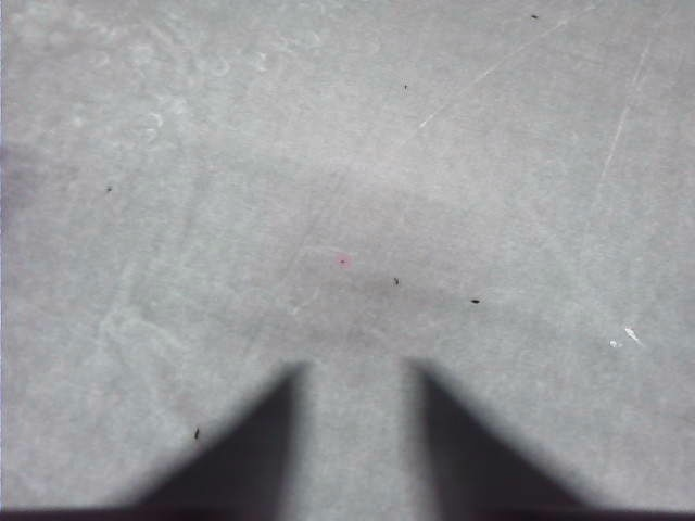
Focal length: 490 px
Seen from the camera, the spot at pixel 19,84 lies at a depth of 0.336 metres.
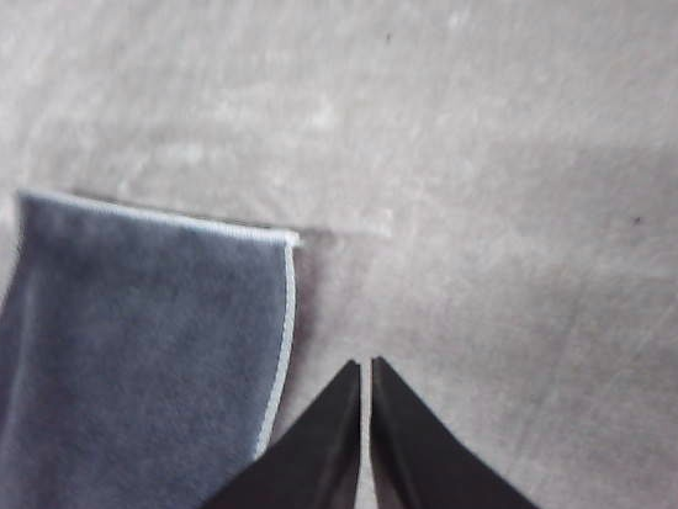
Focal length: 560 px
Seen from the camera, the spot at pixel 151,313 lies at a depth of 0.313 metres.
